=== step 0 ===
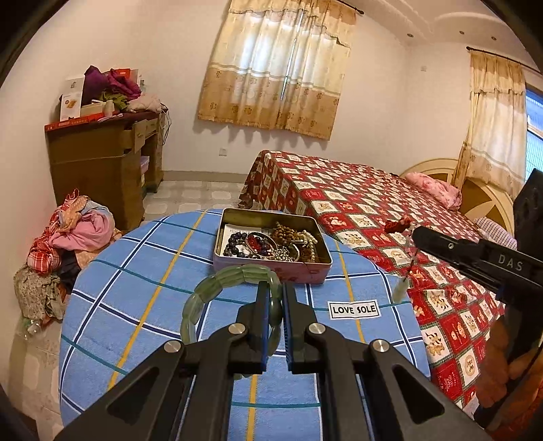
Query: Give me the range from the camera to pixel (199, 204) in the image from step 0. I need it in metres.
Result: Approx. 1.747 m
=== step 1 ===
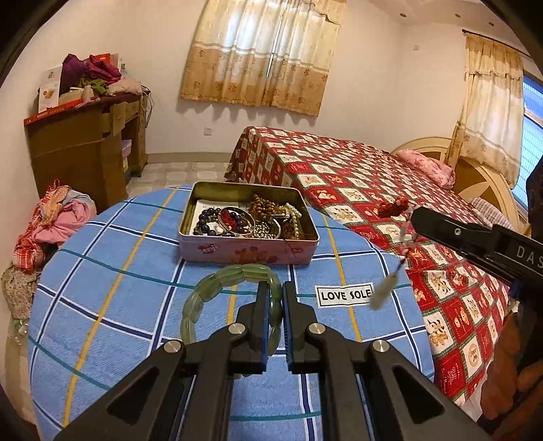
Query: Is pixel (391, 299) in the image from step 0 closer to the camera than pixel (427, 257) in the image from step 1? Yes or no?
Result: Yes
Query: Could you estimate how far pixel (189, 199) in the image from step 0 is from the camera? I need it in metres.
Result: Approx. 1.796 m
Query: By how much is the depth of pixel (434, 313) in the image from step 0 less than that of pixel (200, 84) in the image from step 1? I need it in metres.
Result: 1.184 m
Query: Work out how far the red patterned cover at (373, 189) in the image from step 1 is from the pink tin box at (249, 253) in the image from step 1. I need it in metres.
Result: Approx. 0.581 m
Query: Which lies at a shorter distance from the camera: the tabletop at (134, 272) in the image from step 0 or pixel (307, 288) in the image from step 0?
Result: The tabletop at (134, 272) in the image from step 0
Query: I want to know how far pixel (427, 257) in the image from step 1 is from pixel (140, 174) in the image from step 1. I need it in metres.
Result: Approx. 2.124 m
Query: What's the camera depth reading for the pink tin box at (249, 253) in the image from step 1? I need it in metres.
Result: Approx. 0.284 m
